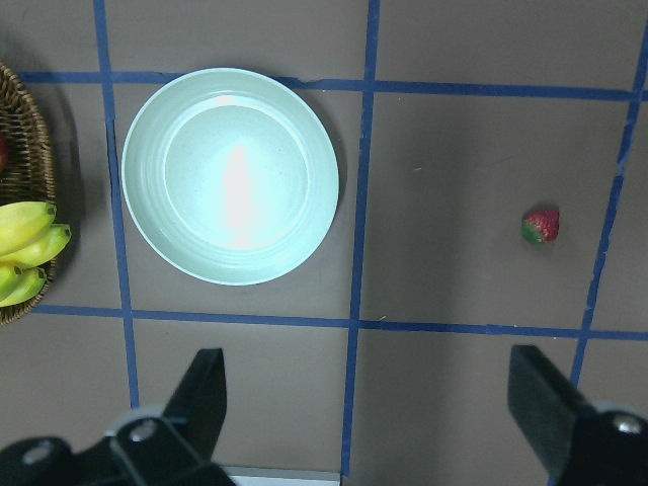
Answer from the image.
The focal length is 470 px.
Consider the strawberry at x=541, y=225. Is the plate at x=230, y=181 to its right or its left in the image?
left
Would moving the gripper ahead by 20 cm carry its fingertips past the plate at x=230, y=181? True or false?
false
